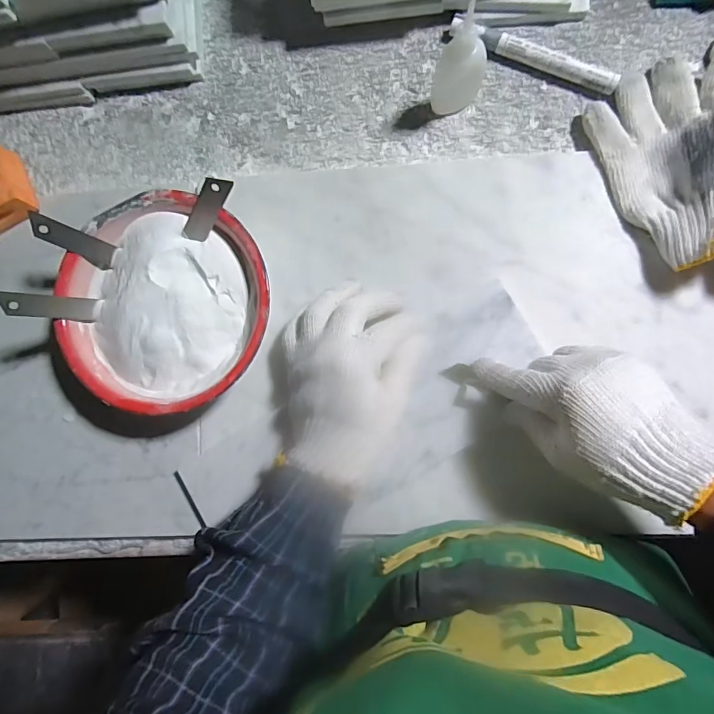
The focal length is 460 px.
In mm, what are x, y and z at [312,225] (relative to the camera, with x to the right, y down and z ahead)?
(-37, -109, 382)

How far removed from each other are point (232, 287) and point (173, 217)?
0.07m

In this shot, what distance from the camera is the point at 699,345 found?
359mm

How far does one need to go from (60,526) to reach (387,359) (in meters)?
0.32

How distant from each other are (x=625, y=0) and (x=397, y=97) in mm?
203

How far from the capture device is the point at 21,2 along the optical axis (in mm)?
343

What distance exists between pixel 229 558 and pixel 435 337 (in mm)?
211

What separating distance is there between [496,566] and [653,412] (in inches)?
5.20

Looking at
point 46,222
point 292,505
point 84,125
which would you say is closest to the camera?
point 292,505

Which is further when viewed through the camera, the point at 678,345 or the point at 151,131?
the point at 151,131

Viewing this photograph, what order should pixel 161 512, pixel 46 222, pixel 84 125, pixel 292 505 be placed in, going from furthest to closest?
pixel 84 125, pixel 161 512, pixel 46 222, pixel 292 505

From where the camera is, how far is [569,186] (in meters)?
0.37

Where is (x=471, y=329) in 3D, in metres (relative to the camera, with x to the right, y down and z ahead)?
(0.090, -0.022, 0.361)

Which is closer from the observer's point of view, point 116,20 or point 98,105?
point 116,20

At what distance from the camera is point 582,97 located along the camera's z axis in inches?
15.07

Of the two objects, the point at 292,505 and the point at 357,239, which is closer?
the point at 292,505

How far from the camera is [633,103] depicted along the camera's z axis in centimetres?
36.4

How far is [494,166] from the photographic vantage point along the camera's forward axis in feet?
1.24

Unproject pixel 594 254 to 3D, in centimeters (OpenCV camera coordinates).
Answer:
(19.1, -8.2, 37.0)

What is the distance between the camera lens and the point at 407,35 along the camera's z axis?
0.40m

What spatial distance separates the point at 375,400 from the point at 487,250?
15.7 centimetres

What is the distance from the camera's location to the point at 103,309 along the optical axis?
367 mm

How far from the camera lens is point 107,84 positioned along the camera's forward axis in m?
0.42
